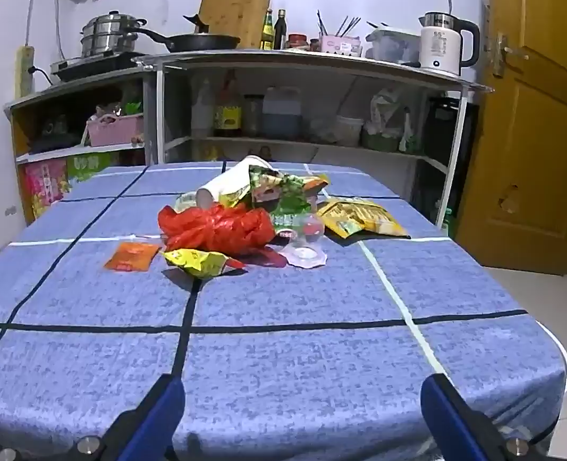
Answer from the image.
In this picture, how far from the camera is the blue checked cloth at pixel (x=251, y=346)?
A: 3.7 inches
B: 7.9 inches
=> B
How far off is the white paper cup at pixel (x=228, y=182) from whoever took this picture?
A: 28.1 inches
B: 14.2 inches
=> B
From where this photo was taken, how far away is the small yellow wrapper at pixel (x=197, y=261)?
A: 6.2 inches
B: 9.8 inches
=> B
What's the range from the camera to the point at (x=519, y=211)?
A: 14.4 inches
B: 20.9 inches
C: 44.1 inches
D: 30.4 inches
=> C
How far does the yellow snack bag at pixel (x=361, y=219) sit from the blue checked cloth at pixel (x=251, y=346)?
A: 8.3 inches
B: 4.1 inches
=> A
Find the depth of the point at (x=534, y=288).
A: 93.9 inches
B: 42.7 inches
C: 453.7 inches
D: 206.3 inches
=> B
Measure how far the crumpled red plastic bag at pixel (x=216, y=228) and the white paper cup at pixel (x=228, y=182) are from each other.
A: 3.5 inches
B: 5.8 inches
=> A
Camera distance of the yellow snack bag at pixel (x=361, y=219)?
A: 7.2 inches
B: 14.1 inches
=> B
